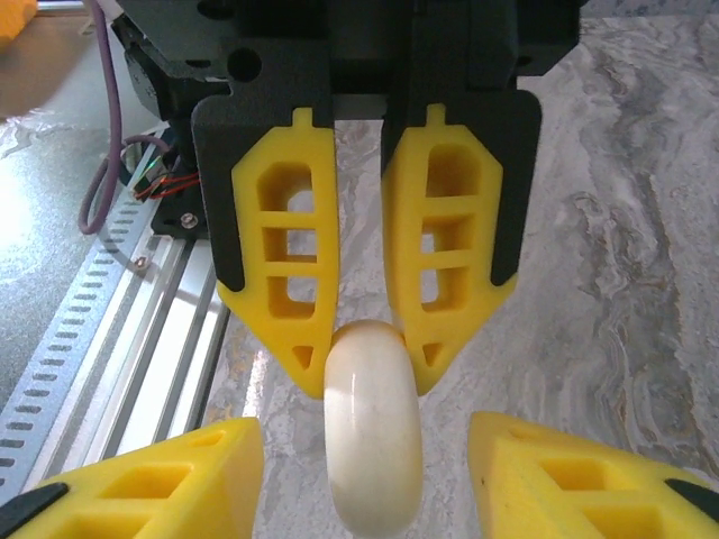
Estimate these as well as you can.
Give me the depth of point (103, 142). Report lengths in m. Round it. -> 0.45 m
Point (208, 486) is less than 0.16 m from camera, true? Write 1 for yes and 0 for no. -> 1
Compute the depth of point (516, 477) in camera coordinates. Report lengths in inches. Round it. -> 3 in
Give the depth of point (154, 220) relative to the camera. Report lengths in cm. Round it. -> 37 cm
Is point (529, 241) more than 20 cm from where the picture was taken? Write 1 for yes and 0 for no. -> 1
